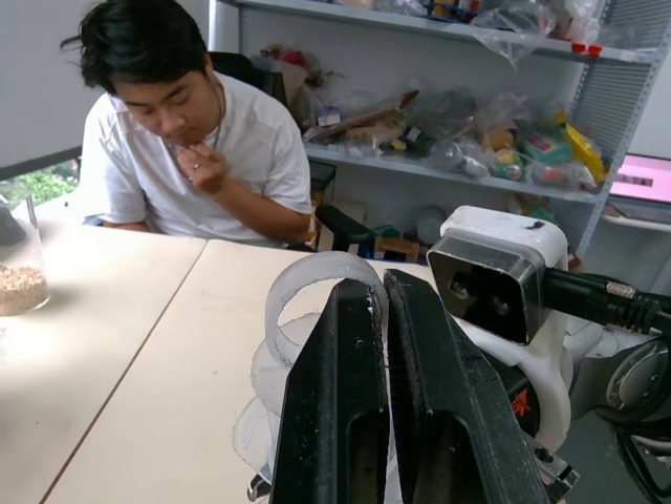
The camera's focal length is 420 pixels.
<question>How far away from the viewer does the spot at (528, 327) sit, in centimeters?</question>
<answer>Around 14.0 cm</answer>
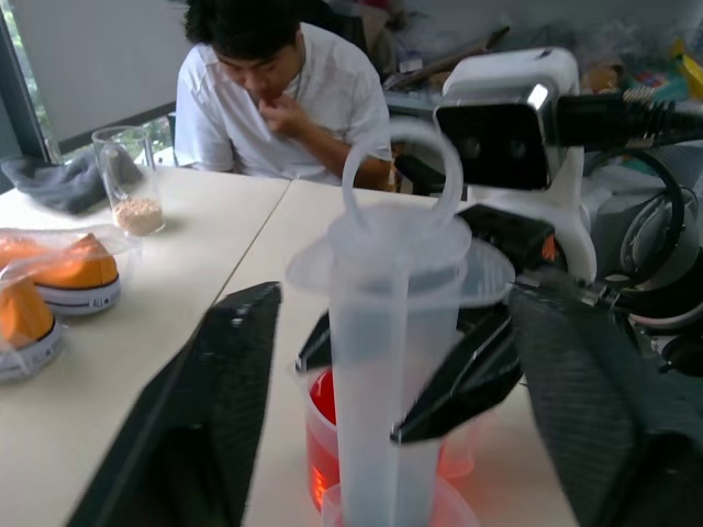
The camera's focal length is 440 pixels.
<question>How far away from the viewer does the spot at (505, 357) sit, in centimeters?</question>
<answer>Around 12.6 cm</answer>
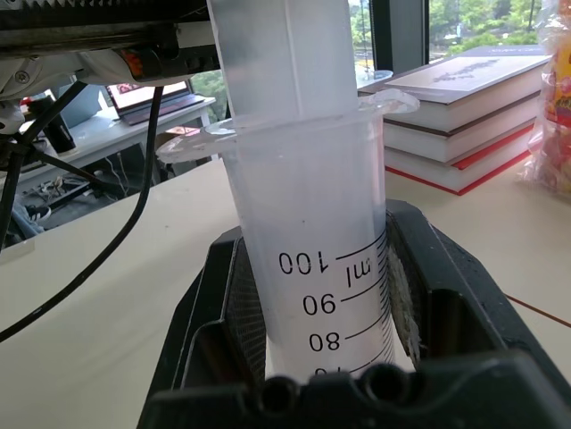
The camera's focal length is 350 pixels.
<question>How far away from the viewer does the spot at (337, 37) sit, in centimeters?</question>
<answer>Around 6.7 cm</answer>
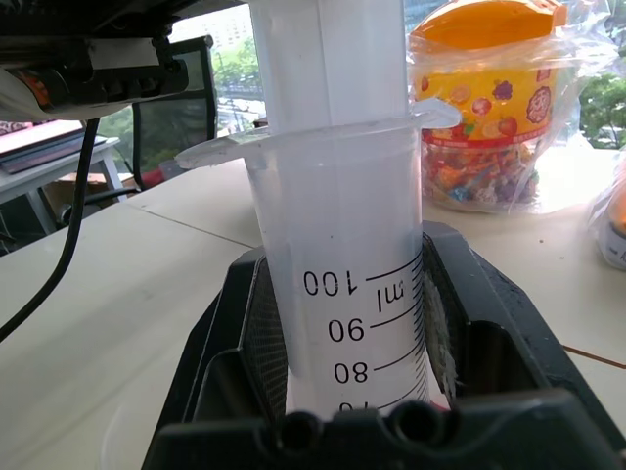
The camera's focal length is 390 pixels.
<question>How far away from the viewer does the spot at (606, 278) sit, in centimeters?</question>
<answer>Around 30.5 cm</answer>
